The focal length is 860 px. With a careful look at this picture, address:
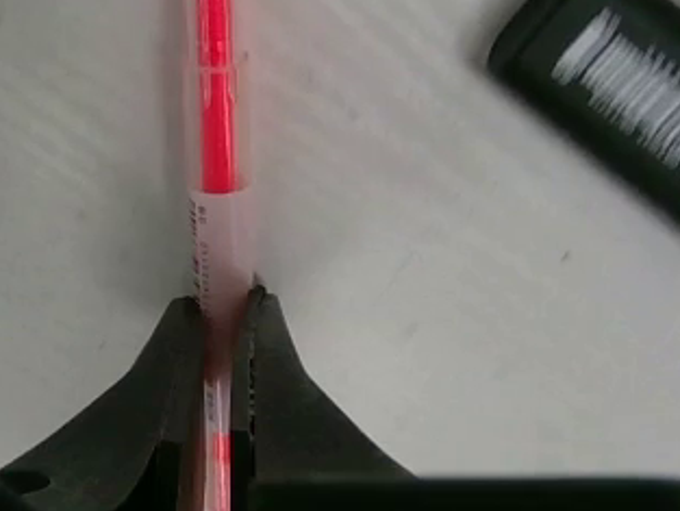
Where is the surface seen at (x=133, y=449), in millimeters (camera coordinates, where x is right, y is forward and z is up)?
(-20, 83, -19)

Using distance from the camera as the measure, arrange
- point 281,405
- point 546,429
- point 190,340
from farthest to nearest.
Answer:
point 546,429
point 190,340
point 281,405

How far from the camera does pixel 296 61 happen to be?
0.13m

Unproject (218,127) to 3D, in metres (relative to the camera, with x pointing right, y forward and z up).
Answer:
(-0.018, 0.127, 0.019)

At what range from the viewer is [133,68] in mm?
126

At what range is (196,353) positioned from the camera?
0.12 meters

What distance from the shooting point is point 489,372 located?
0.16 meters

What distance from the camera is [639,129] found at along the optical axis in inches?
4.87

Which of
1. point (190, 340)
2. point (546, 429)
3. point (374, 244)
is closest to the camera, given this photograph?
point (190, 340)

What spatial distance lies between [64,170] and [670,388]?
0.12 metres

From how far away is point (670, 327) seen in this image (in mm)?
158

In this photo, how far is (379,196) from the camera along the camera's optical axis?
14.1 centimetres

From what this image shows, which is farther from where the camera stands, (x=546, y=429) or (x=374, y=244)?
(x=546, y=429)

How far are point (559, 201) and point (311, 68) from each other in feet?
0.15

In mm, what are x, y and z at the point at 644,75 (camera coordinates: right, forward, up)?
(41, 120, 25)

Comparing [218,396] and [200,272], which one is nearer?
[218,396]

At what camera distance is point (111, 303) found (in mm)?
148

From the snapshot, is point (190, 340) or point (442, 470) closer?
point (190, 340)

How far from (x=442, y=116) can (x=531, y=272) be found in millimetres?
34

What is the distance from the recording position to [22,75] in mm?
125

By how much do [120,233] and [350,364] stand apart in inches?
1.88

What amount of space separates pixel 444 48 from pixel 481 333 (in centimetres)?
5.3
